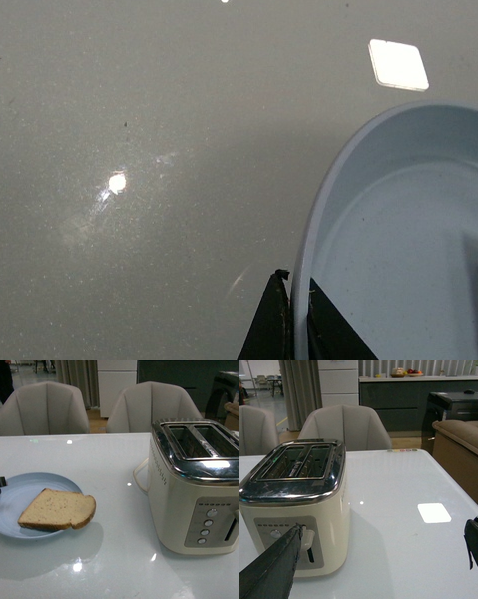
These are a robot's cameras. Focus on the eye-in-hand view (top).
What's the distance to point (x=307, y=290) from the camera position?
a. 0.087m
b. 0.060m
a. 0.087m
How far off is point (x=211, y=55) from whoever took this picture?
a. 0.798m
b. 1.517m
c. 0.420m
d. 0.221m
d. 0.221m
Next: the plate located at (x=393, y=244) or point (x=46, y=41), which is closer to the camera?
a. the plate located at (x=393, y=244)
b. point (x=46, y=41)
a. the plate located at (x=393, y=244)
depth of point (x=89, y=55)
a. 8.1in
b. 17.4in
a. 8.1in
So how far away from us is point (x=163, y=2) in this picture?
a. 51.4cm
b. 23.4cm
b. 23.4cm
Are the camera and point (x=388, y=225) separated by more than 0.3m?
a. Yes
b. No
b. No
